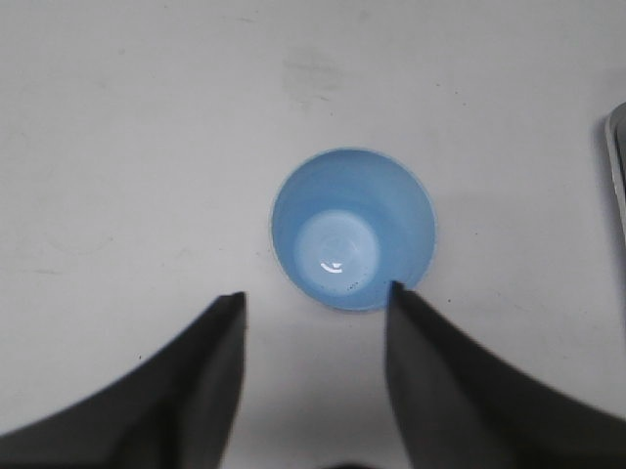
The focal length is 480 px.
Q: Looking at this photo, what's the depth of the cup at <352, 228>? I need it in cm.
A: 29 cm
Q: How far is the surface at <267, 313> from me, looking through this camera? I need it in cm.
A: 28 cm
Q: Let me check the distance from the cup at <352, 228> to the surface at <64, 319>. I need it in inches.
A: 7 in
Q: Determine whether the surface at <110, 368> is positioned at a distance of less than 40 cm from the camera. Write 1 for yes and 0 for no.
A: 1
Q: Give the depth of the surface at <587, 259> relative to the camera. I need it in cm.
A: 30 cm
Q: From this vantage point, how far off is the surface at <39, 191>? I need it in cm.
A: 29 cm
